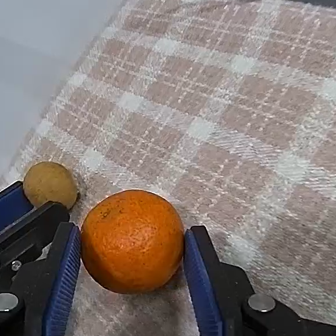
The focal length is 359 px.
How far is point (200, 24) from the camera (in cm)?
18.6
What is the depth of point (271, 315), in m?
0.070
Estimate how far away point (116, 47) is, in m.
0.219
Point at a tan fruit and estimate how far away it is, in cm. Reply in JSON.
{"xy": [48, 184], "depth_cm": 17.4}
